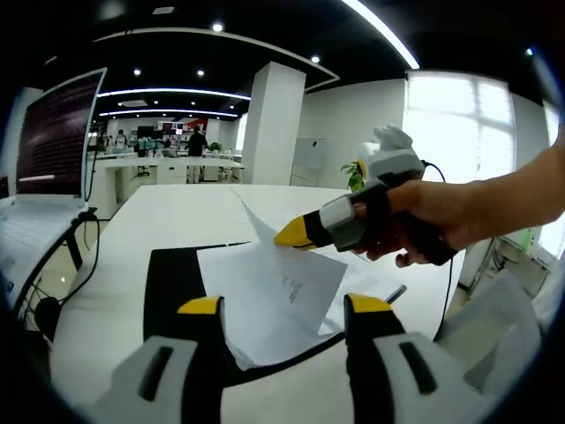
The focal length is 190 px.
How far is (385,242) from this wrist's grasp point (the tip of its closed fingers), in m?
0.134

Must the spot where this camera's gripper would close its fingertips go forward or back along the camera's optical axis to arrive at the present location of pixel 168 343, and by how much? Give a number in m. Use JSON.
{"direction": "back", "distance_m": 0.064}

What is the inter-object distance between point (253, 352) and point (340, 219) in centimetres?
18.8

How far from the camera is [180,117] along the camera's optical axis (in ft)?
17.735

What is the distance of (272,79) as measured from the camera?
8.002ft

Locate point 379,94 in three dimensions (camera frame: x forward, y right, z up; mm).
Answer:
(2265, 1526, 1899)

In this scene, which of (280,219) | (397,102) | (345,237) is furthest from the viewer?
(397,102)

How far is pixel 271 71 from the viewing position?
7.797 feet

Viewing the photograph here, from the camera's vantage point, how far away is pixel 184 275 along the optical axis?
29.2cm

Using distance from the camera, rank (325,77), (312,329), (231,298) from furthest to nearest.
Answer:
(325,77) > (231,298) > (312,329)

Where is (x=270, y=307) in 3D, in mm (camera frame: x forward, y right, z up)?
(256, -21, -146)

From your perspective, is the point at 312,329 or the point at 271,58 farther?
the point at 271,58

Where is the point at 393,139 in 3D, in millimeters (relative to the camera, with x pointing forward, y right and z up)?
(162, 115, 77)

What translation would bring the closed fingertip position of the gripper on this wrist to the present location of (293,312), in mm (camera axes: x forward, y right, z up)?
(132, 10, -91)

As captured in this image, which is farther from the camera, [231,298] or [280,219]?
[280,219]

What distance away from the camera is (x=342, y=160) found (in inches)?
117.24

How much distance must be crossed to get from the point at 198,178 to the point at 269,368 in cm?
487.6

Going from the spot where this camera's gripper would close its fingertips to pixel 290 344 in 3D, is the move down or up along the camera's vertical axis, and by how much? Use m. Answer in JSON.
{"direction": "down", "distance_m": 0.114}

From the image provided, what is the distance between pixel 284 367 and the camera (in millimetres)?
165

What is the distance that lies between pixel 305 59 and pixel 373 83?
121.1cm

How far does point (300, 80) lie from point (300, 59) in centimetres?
43.7

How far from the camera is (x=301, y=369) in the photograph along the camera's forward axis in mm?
163

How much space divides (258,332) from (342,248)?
15.8cm

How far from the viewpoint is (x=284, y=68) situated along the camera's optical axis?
2.446m

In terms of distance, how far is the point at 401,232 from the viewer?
17.0 centimetres

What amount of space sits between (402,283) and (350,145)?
294.4 cm

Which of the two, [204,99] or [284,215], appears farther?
[204,99]
